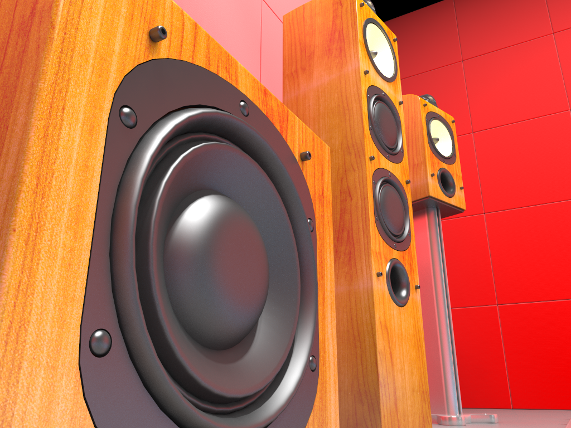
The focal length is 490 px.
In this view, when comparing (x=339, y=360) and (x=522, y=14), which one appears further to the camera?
(x=522, y=14)

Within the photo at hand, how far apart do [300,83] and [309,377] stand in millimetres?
905

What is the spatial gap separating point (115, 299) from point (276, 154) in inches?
8.6

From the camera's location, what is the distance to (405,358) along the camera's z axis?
0.97 meters

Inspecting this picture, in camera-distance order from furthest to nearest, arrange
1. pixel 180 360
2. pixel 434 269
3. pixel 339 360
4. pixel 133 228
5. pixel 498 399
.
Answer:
pixel 498 399 → pixel 434 269 → pixel 339 360 → pixel 180 360 → pixel 133 228

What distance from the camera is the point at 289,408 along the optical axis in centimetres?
41

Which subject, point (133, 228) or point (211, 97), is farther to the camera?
point (211, 97)

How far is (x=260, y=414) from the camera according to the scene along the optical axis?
0.36m

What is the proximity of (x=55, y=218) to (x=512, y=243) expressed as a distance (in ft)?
8.83

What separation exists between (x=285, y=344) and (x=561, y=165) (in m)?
2.63

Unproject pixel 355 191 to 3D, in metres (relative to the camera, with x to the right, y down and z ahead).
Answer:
(0.15, -0.05, 1.03)

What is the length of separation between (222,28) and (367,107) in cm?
74

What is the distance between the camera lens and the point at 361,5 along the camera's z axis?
1.18 meters

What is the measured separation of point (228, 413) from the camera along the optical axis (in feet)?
1.16

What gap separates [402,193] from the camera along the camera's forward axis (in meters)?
1.12

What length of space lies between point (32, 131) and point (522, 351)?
8.64 ft

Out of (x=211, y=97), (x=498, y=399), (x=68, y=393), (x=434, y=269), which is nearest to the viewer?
(x=68, y=393)

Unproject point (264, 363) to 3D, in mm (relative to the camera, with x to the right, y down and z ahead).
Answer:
(-17, 119, 394)

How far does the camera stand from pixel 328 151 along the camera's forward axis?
578mm

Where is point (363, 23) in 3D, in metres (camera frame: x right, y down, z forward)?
(0.18, -0.45, 1.17)

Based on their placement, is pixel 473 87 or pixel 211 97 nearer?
pixel 211 97

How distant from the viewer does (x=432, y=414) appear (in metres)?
1.37

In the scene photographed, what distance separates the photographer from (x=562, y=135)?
103 inches
